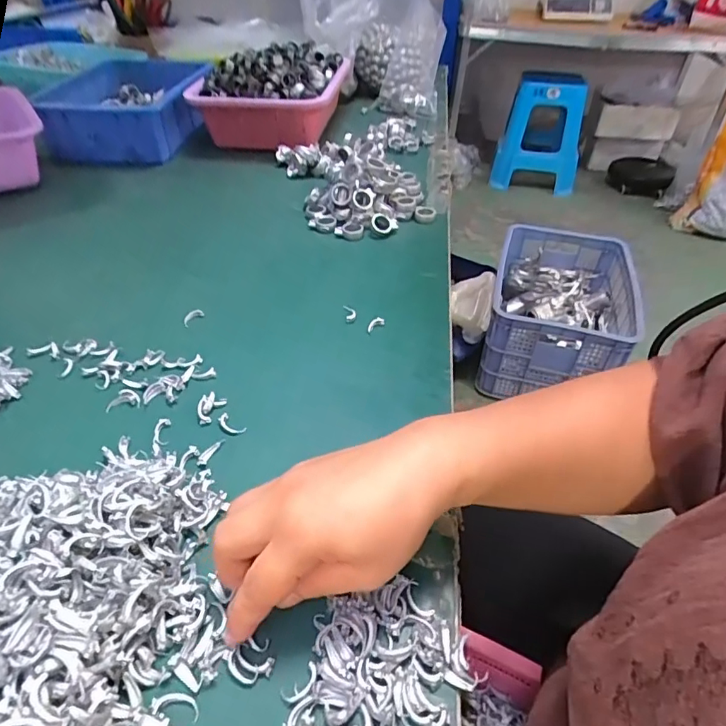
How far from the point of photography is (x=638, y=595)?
23.4 cm

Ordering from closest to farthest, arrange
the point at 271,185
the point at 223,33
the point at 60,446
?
the point at 60,446
the point at 271,185
the point at 223,33

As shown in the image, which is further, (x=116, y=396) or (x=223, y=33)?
(x=223, y=33)

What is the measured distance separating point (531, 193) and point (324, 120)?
6.512 feet

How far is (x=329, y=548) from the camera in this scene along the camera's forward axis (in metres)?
0.219

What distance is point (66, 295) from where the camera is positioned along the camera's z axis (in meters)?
0.496

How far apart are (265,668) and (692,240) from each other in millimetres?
2401

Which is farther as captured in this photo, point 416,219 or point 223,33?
point 223,33

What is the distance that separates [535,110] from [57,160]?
2.147 metres

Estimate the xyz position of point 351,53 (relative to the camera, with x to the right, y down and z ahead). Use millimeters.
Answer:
(-19, -536, 840)

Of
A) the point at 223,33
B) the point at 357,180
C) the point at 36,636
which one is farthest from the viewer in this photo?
the point at 223,33

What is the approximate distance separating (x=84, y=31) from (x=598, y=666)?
1.277 m

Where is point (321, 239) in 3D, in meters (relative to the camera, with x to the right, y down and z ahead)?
(-0.047, -0.141, 0.555)

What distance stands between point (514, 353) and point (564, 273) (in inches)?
15.30

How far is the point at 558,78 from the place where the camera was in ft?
7.415

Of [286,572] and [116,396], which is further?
[116,396]

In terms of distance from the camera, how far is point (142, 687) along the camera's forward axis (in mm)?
234

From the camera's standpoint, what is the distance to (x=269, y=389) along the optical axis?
0.391 metres

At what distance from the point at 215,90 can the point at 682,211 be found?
7.408 ft

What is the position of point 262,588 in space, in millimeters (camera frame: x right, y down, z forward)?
(-46, 104, 225)

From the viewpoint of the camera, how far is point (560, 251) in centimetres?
155.0

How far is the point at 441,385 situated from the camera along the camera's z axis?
0.393 m

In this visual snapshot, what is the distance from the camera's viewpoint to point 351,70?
85.5 centimetres
